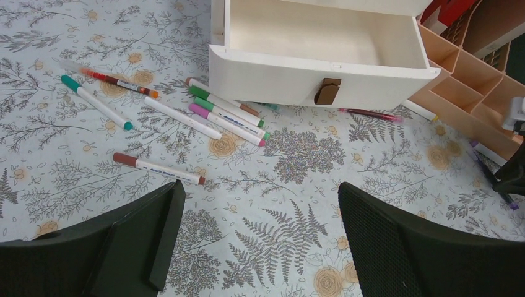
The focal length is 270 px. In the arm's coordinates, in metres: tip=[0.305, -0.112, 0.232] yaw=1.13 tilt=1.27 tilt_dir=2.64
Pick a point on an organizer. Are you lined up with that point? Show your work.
Organizer: pixel (286, 62)
Where the gripper would land, going straight down: (230, 228)
Gap right in the picture ≈ 0.040 m
Gap up in the picture ≈ 0.150 m
Picture right, in the arm's axes = (cos(yaw), sin(yaw)) = (cos(1.13), sin(1.13)) = (0.427, 0.904)
Picture up, in the arm's axes = (-sin(yaw), cos(yaw)) = (-0.904, 0.427)
Move = gap right × picture right + gap up × picture up = 0.040 × (0.427, 0.904) + 0.150 × (-0.904, 0.427) = (-0.119, 0.100) m
Goal = tip + move = (0.305, -0.112) + (-0.119, 0.100) = (0.186, -0.012) m
Length of the move = √((-0.119)² + 0.100²) = 0.155 m
Lined up (within 0.02 m)? 0.155 ≥ 0.02, so no
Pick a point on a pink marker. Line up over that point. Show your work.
Pink marker: pixel (195, 108)
Where the gripper would land, going straight down: (230, 228)
Gap right in the picture ≈ -0.060 m
Gap up in the picture ≈ 0.169 m
Picture right, in the arm's axes = (cos(yaw), sin(yaw)) = (cos(1.13), sin(1.13)) = (0.427, 0.904)
Picture up, in the arm's axes = (-sin(yaw), cos(yaw)) = (-0.904, 0.427)
Move = gap right × picture right + gap up × picture up = -0.060 × (0.427, 0.904) + 0.169 × (-0.904, 0.427) = (-0.178, 0.018) m
Goal = tip + move = (0.305, -0.112) + (-0.178, 0.018) = (0.127, -0.094) m
Length of the move = √((-0.178)² + 0.018²) = 0.179 m
Lined up to begin with (within 0.02 m)? 0.179 ≥ 0.02, so no
